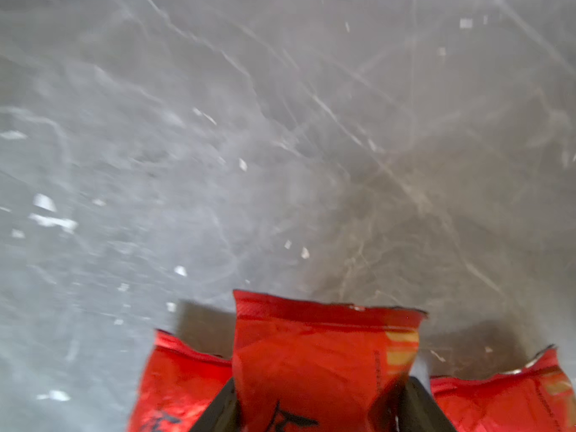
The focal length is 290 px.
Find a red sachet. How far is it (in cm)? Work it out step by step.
Location: (333, 429)
Edges: (235, 385), (397, 403)
Apparent size = sqrt((397 - 235)^2 + (403 - 385)^2) = 163 px
Actual size: about 4.8 cm
Depth = focal length * actual size / apparent size = 290 * 4.8 / 163 = 8.5 cm
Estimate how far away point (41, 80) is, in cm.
15.3
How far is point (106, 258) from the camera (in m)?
0.150
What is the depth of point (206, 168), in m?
0.148
